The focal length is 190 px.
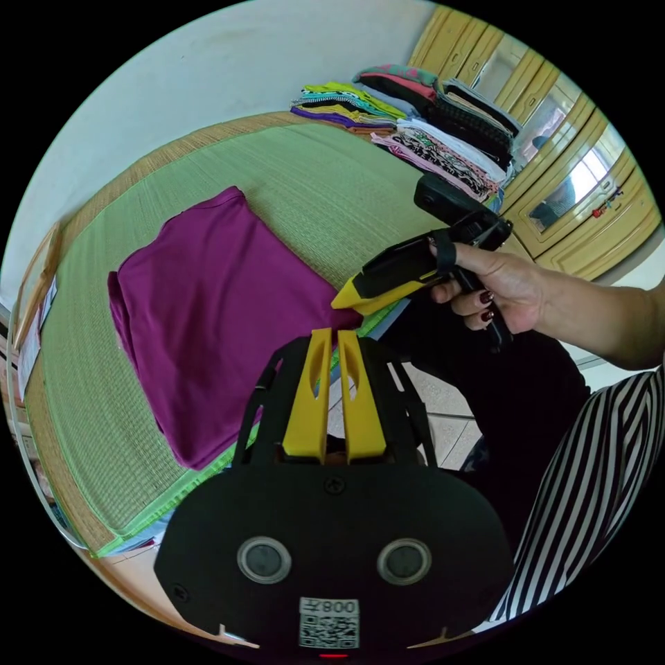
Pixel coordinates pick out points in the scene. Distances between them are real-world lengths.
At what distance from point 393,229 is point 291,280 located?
0.202 metres

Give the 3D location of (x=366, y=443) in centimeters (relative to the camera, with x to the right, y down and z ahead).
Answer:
(1.1, 3.7, 6.3)

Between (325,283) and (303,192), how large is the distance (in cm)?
20.4

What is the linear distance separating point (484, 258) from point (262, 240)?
0.231m

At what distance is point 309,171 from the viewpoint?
0.967 ft

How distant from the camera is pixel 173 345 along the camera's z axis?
15.0 centimetres

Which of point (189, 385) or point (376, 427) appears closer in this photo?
point (376, 427)

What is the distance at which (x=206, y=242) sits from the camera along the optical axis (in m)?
0.194

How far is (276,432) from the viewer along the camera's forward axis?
0.066m

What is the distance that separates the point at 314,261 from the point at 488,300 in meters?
0.192

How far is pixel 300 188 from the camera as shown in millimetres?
271

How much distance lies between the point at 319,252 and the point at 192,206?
244 millimetres

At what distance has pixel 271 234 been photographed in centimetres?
21.4

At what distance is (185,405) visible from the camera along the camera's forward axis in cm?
13.5

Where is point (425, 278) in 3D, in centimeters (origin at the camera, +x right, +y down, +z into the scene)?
(7.2, -4.8, 14.1)

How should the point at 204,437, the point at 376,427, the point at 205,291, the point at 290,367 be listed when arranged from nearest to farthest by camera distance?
the point at 376,427
the point at 290,367
the point at 204,437
the point at 205,291

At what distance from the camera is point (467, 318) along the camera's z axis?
0.153m

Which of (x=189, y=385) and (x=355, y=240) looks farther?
(x=355, y=240)

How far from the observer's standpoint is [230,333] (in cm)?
17.3

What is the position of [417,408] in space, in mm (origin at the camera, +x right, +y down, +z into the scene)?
(35, 29, 75)

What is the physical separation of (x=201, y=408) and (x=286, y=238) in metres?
0.219

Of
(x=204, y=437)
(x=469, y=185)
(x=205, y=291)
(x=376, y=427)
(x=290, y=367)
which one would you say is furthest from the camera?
(x=469, y=185)

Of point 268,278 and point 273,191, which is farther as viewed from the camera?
point 273,191
